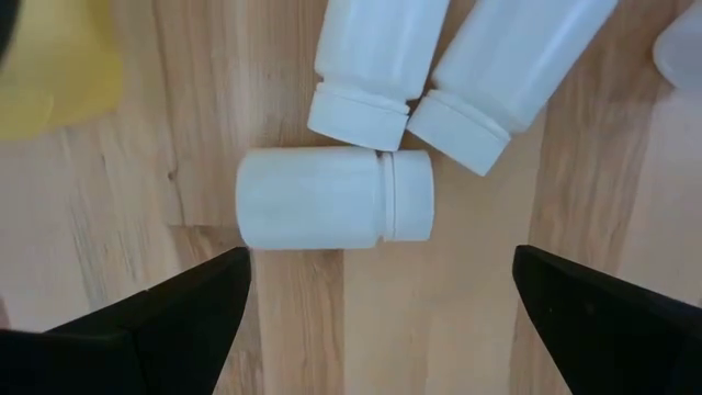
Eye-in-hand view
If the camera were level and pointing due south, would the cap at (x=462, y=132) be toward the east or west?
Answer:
west
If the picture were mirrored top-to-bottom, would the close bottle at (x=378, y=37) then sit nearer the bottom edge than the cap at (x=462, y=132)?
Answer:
yes
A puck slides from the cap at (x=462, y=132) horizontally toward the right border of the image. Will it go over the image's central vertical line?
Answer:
no
